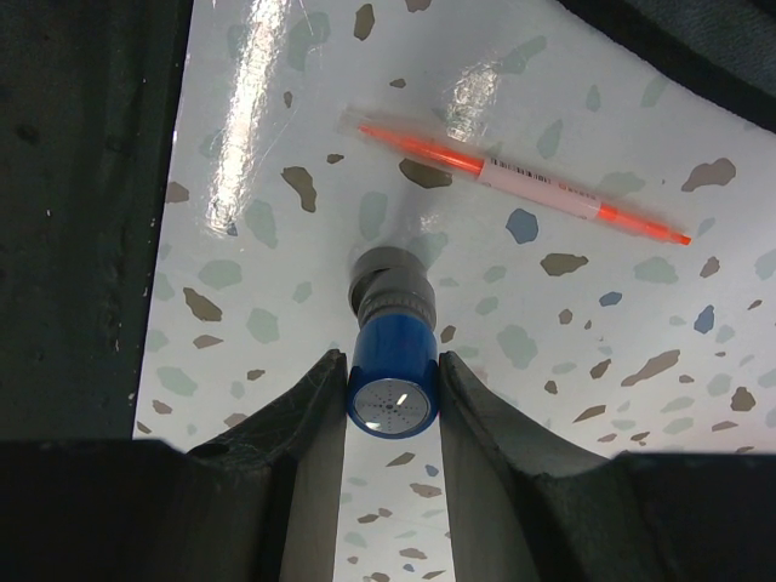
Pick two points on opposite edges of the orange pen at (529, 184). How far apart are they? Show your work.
True size ≈ 13.9 cm
Edges: (356, 125), (691, 239)
Apparent size = √((691 - 356)² + (239 - 125)²) = 354 px
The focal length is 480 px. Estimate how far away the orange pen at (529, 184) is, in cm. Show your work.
Depth = focal length × true size / apparent size = 480 × 13.9 / 354 = 18.8 cm
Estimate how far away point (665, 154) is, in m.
0.176
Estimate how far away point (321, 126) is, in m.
0.169
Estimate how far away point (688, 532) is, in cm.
3.0
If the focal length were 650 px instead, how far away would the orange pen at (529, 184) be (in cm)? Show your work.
Depth = focal length × true size / apparent size = 650 × 13.9 / 354 = 25.5 cm
